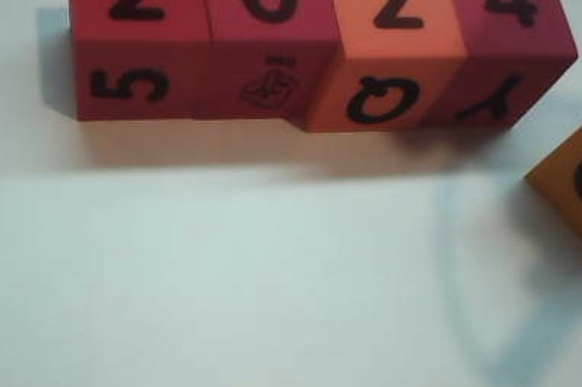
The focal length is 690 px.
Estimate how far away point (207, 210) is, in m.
0.289
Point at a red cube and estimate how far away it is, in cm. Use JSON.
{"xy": [516, 37], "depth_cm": 28.0}
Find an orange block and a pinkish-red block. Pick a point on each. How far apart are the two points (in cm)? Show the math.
Orange block: pixel (402, 52), depth ≈ 26.9 cm
Pinkish-red block: pixel (140, 26), depth ≈ 25.6 cm
Difference in the image plane ≈ 10.0 cm
Depth difference = 26.9 - 25.6 = 1.3 cm
Total distance = √(difference in the image plane² + depth difference²) = √(10.0² + 1.3²) = 10.1 cm
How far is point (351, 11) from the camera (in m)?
0.273
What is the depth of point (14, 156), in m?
0.286
